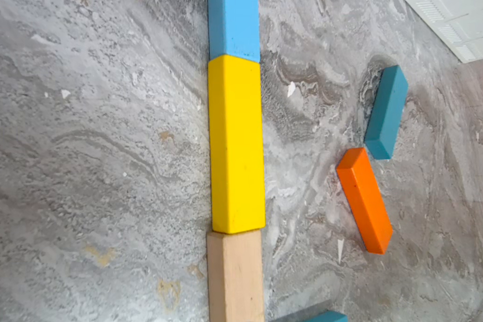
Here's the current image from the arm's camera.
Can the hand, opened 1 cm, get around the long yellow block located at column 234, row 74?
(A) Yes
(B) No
B
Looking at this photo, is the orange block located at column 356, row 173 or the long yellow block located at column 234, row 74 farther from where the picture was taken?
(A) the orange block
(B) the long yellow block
A
